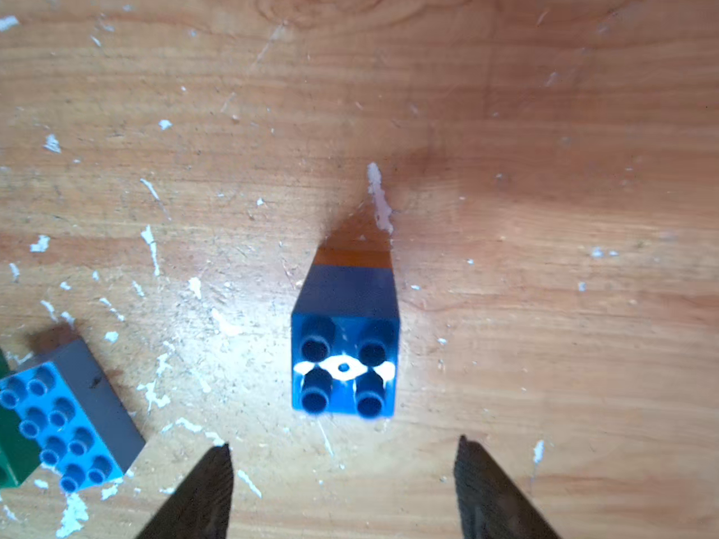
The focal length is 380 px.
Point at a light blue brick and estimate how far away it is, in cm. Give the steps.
Location: (58, 392)
Endpoints: (33, 358), (110, 479)
Size in pixels = sqrt((110 - 33)**2 + (479 - 358)**2) = 143 px
True size ~ 6.4 cm
Depth = focal length * true size / size in pixels = 380 * 6.4 / 143 = 17.0 cm
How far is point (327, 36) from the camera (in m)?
0.14
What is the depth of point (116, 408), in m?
0.19
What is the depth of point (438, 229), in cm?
15.7
